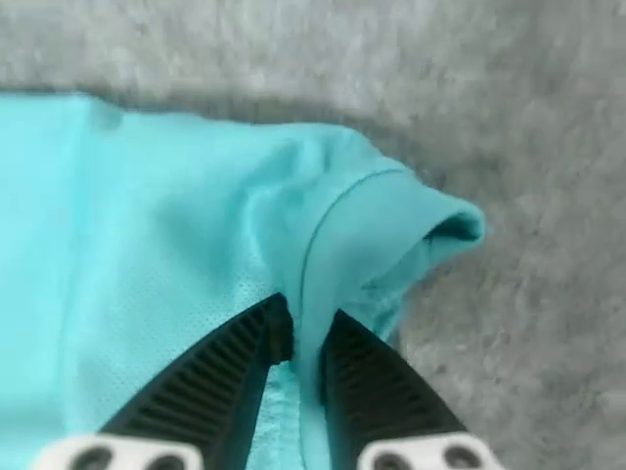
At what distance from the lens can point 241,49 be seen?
0.115 metres

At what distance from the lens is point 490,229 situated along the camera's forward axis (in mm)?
124

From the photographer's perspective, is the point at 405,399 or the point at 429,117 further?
the point at 429,117

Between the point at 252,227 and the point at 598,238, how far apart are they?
0.315 feet

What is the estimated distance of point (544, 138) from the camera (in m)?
0.118

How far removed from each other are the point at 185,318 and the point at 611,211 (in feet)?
0.398

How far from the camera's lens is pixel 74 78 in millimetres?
117

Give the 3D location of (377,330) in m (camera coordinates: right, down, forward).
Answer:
(0.015, 0.026, 0.121)

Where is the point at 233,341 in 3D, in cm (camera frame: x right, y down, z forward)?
(-2.1, 2.5, 10.5)

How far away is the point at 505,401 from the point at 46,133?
0.486 ft

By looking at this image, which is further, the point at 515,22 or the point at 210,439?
the point at 515,22

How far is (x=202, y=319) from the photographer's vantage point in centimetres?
12.2

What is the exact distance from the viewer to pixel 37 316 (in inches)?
4.84

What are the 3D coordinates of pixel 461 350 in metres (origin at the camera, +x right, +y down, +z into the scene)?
(0.041, 0.034, 0.131)

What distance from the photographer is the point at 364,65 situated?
0.378ft

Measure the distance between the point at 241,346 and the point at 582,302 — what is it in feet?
0.321

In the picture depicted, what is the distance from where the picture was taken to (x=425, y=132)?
11.8 centimetres

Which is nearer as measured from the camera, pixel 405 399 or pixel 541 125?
pixel 405 399

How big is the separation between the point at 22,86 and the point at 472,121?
0.396 feet

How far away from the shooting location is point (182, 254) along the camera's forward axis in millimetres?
117

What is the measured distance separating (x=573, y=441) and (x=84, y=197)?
159mm
